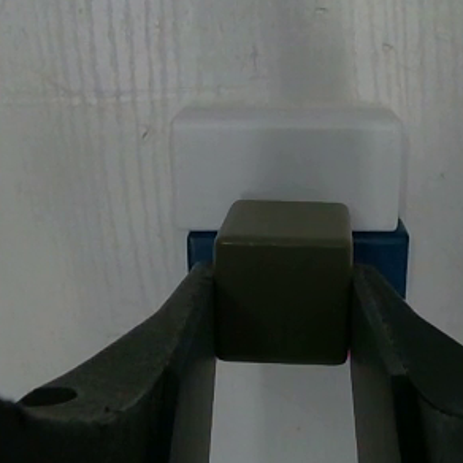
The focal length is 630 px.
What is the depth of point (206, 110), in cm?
16.5
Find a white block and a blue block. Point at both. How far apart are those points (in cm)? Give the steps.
White block: pixel (233, 153), depth ≈ 15.8 cm
Blue block: pixel (381, 251), depth ≈ 16.5 cm
Gap across the image ≈ 4.6 cm
Depth gap = 16.5 − 15.8 = 0.7 cm
Straight-line distance = √(gap across the image² + depth gap²) = √(4.6² + 0.7²) = 4.7 cm
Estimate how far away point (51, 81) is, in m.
0.165
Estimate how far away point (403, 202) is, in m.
0.175
